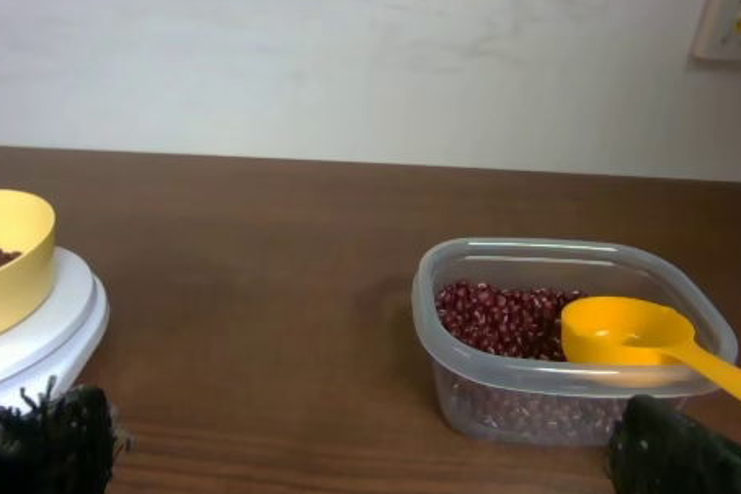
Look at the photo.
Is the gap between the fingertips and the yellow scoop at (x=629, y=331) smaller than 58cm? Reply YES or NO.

YES

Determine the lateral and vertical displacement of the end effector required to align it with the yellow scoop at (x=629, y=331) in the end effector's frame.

14.6cm right and 10.8cm down

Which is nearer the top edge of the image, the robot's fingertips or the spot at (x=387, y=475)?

the robot's fingertips

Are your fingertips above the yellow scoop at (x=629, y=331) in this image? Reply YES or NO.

NO

